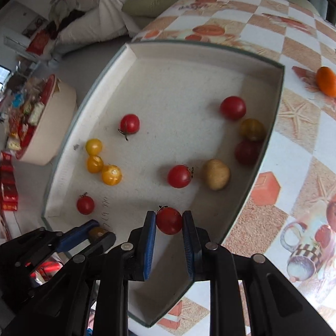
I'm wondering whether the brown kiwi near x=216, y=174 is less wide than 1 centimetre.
No.
